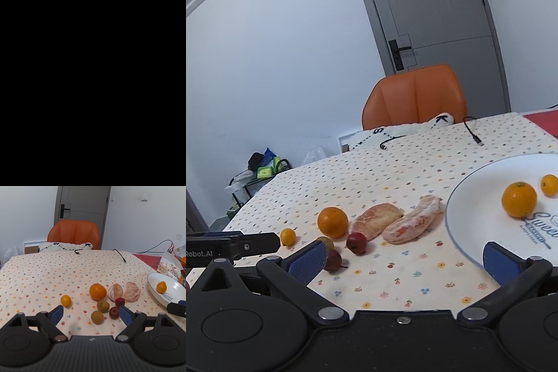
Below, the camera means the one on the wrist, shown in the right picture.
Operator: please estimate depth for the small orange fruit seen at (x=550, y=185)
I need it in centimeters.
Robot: 22.0 cm
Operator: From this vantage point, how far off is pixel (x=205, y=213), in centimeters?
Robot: 249.9 cm
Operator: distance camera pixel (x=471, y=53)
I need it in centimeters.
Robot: 148.7 cm
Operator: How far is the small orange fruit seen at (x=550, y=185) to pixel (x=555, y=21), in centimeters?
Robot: 105.4 cm
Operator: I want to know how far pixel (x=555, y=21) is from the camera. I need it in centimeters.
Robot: 66.7 cm
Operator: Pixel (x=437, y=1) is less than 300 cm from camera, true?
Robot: yes
